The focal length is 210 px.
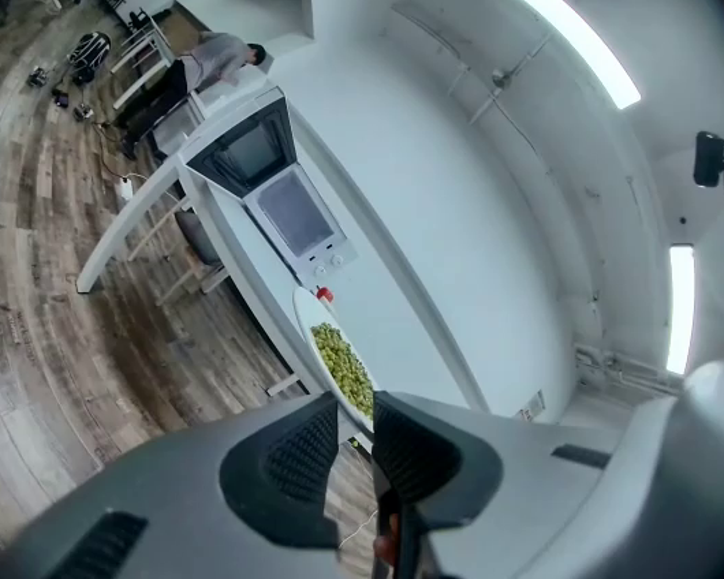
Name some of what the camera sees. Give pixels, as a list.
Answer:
- plate (340, 358)

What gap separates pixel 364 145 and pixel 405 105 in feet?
2.28

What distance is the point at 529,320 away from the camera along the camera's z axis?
1.94 m

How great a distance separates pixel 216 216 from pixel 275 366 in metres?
1.47

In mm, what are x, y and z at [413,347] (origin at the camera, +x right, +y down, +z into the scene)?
(500, 561, 1933)

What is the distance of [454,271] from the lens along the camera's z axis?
71.61 inches

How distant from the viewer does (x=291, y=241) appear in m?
0.73

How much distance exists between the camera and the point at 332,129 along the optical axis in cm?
164.4

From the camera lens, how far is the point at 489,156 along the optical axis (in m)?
1.81

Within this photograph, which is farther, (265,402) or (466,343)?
(466,343)

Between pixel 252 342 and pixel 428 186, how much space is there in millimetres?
2040

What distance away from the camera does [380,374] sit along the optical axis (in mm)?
1913

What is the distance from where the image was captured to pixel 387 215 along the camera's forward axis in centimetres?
173.4

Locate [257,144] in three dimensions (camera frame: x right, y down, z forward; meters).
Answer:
(-0.245, -0.353, 0.400)

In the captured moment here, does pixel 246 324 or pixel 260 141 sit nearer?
pixel 260 141

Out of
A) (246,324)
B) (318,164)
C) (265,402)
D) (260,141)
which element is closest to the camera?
(260,141)

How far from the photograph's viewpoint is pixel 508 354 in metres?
1.94

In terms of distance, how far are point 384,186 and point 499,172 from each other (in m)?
1.31
